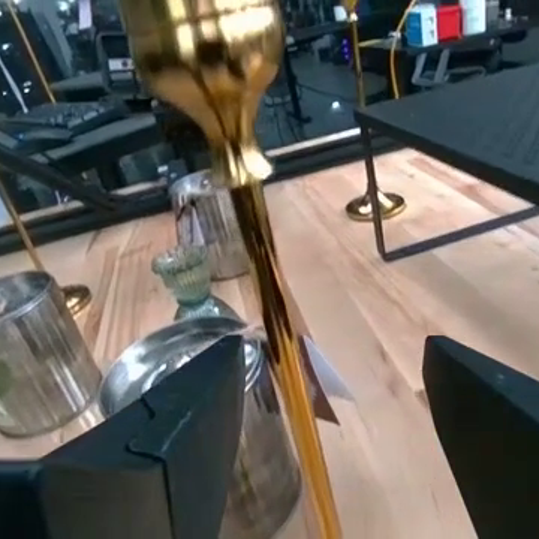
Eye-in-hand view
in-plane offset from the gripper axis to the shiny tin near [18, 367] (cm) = 19.1 left / 11.2 down
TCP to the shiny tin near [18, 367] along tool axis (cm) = 17.3
